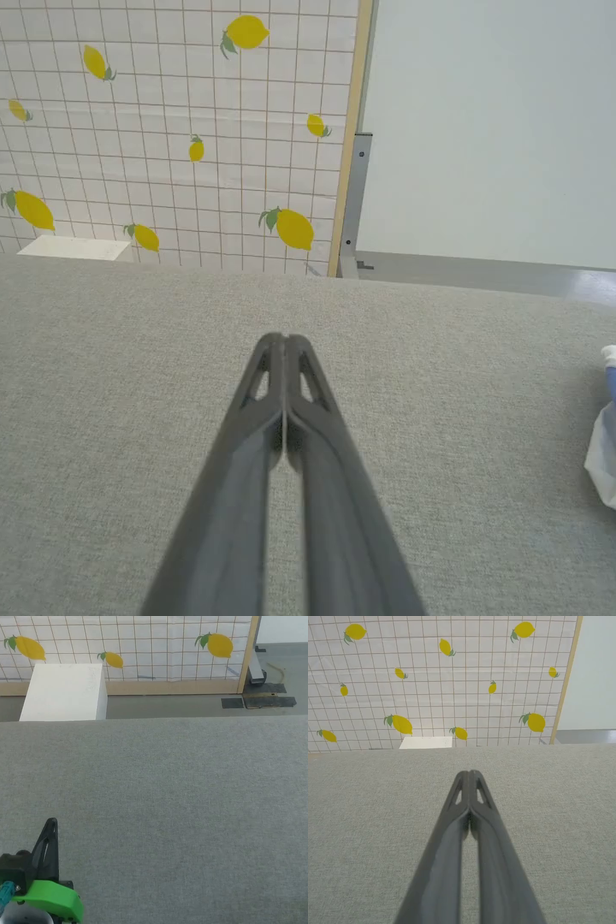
distance from camera to the spot at column 348, row 240 in mm? Return JSON. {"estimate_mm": 1088}
What's the depth to the spot at column 132, row 336 in mm? Return JSON. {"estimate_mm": 307}
Which is closer to where the photo was taken from, the spot at column 538, row 246 or the spot at column 331, row 246? Return JSON. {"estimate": "spot at column 331, row 246"}
Guess how far the spot at column 18, row 349 is from the lens. Report lengths in mm. Return JSON. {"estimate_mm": 281}
What is the depth value of the spot at column 568, row 172 in mm? Return JSON. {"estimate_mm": 1004}
From this vantage point, how far off is the spot at column 581, row 249 in mm? Return JSON. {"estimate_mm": 1109}
